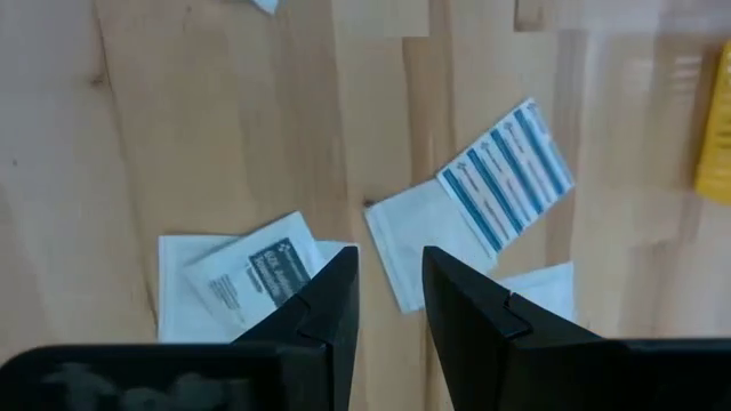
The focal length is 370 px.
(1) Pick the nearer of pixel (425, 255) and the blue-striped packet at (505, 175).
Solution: Of pixel (425, 255) and the blue-striped packet at (505, 175), nearest the camera position is pixel (425, 255).
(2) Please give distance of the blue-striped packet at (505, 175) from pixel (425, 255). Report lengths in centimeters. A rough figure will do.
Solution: The distance from the blue-striped packet at (505, 175) to pixel (425, 255) is 11 centimeters.
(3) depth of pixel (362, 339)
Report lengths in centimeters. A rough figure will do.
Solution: The distance between the lens and pixel (362, 339) is 20 centimeters.
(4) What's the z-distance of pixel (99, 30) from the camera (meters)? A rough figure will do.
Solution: The z-distance from the camera to pixel (99, 30) is 0.14 meters.
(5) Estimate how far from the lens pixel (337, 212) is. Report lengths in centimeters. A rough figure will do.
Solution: From the lens, pixel (337, 212) is about 18 centimeters away.
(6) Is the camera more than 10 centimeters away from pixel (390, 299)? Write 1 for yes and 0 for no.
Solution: 1
